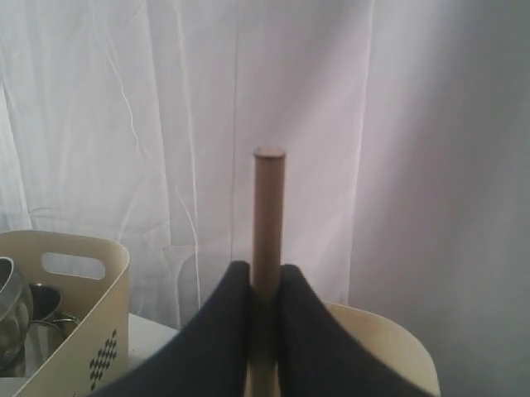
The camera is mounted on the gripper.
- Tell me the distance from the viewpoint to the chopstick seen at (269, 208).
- Measured from the camera, the chopstick seen at (269, 208) is 3.7 in away.
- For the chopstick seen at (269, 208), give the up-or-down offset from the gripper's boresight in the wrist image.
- According to the wrist camera, the chopstick seen at (269, 208) sits relative to the claw's center line at 1.3 in up.
